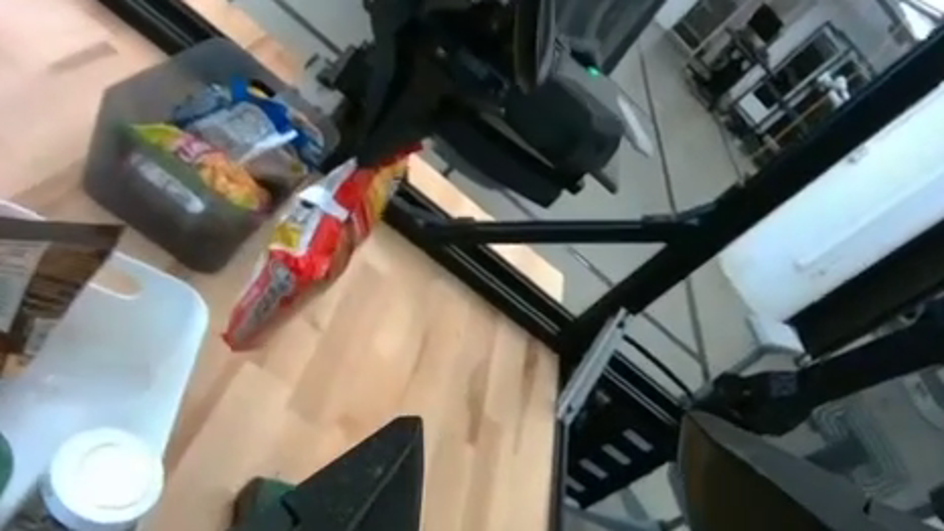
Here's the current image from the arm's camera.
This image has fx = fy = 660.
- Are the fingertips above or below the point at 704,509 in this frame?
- Above
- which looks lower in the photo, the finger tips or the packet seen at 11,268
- The finger tips
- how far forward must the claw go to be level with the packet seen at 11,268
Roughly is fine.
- 9 in
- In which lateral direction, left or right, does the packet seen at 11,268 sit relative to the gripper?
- Left
